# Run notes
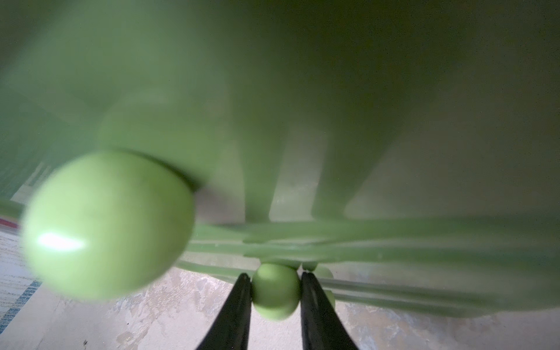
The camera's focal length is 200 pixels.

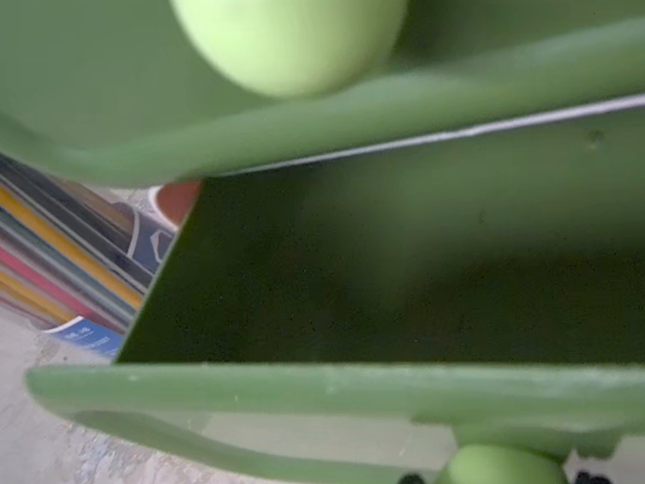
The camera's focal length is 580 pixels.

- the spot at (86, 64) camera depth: 10.4 centimeters
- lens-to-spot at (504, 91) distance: 7.3 centimeters
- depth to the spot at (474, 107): 7.8 centimeters
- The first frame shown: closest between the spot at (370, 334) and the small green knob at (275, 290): The small green knob at (275, 290)
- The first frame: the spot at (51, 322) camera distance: 32.6 centimeters
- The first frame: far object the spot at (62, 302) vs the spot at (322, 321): The spot at (62, 302)
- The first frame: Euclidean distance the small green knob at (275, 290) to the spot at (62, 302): 48.2 centimeters
